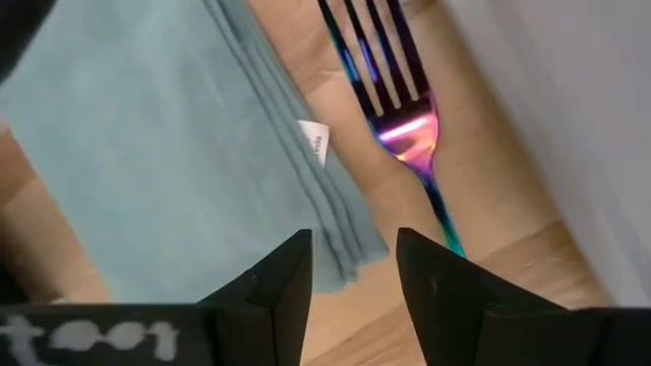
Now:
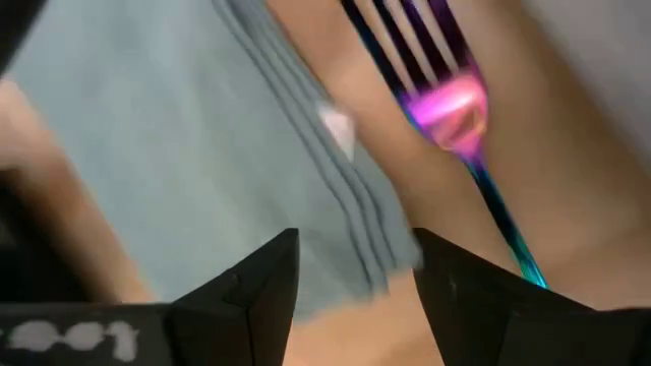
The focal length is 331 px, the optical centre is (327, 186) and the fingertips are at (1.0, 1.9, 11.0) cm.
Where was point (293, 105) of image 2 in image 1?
[276, 113]
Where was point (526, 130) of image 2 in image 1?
[464, 150]
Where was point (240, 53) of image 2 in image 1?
[227, 55]
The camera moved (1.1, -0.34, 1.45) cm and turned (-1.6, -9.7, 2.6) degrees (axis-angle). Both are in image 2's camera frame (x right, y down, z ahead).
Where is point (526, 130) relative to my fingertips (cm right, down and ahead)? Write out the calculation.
In image 1: (464, 150)
Lens distortion: small
With the camera's turn undone = (464, 150) rotated by (1.6, 9.7, -2.6) degrees = (534, 129)
Disparity in x = 534 - 526 = 8 px, too small to triangulate
Estimated depth ≈ 9.2 cm
Right of the camera = (x - centre x) · depth / focal length = (526 - 327) · 9.2 / 331 = 5.5 cm
Down from the camera = (y - centre y) · depth / focal length = (130 - 186) · 9.2 / 331 = -1.6 cm
Offset = (right, down, depth) - fingertips = (5.5, -1.6, 9.2) - (1.0, 1.9, 11.0) = (4.5, -3.5, -1.8) cm
Between the fingers? no
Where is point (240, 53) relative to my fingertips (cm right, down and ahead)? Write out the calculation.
In image 1: (227, 55)
Lens distortion: small
With the camera's turn undone = (227, 55) rotated by (1.6, 9.7, -2.6) degrees = (279, 53)
Disparity in x = 279 - 240 = 39 px
Pixels from centre = 279 - 327 = -48 px
Depth = (focal length · move right - pixels from centre · move ahead) / disparity = (331 · 1.1 - (-48) · 1.45) / 39 = (364.1 - (-69.6)) / 39 = 433.7 / 39 = 11.1 cm
Right of the camera = (x - centre x) · depth / focal length = (240 - 327) · 11.1 / 331 = -2.9 cm
Down from the camera = (y - centre y) · depth / focal length = (53 - 186) · 11.1 / 331 = -4.5 cm
Offset = (right, down, depth) - fingertips = (-2.9, -4.5, 11.1) - (1.0, 1.9, 11.0) = (-3.9, -6.4, 0.1) cm
Between the fingers? no
